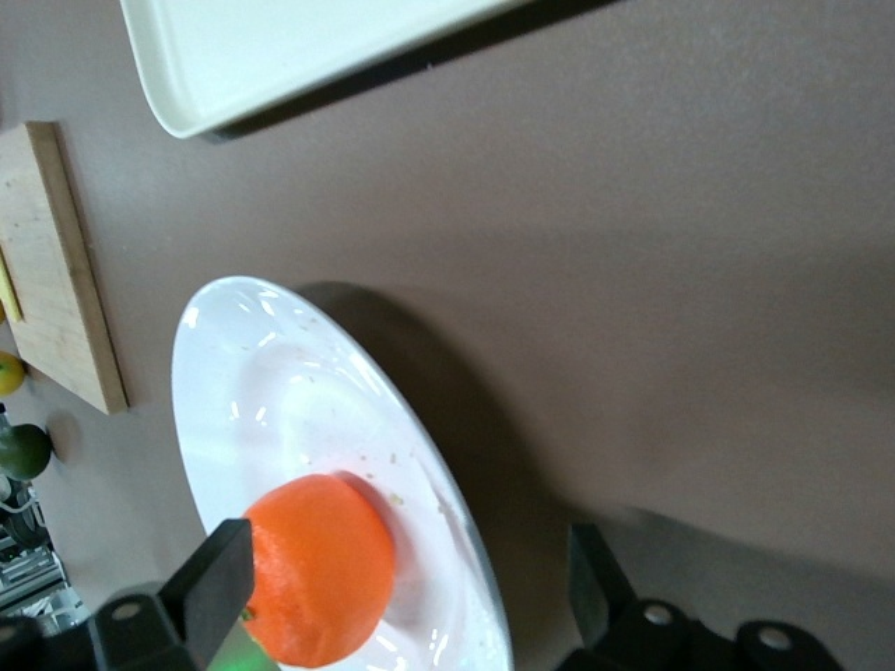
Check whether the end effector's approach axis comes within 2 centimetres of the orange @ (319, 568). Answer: No.
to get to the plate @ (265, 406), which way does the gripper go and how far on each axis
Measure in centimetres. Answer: 7.4 centimetres to the left, 1.9 centimetres up and 8.7 centimetres forward to reach the plate @ (265, 406).
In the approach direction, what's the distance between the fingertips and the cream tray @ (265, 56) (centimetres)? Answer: 5.0 centimetres along the approach axis.
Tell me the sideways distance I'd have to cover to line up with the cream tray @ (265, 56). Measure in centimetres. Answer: For the cream tray @ (265, 56): 5.6 centimetres to the left.
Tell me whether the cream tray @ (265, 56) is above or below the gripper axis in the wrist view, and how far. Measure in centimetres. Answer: Target offset 15.7 centimetres up.
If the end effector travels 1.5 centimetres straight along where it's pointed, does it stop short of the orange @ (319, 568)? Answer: Yes.
